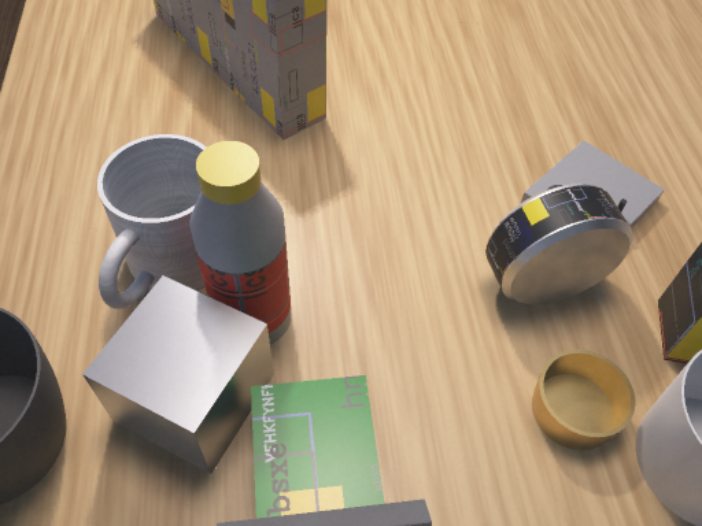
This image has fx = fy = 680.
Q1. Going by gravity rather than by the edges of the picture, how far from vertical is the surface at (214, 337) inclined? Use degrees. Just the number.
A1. 90

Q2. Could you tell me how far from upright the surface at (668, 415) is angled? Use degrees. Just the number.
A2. 2

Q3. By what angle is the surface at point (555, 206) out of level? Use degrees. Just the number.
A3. 17

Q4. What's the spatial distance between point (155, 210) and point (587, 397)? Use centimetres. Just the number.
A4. 31.0

